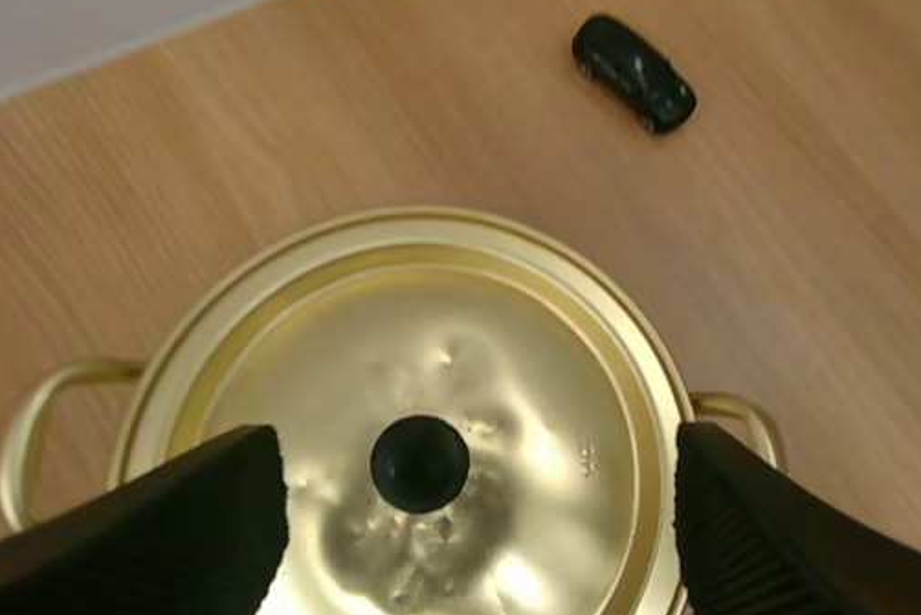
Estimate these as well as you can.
Would you mind estimating how wide the small black knob located at [417, 463] is (cm)? Tell me briefly.

It measures about 2.6 cm.

So how far away from us is the small black knob located at [417, 463] in this picture (cm)? Tell me briefly.

The small black knob located at [417, 463] sits about 18.6 cm away.

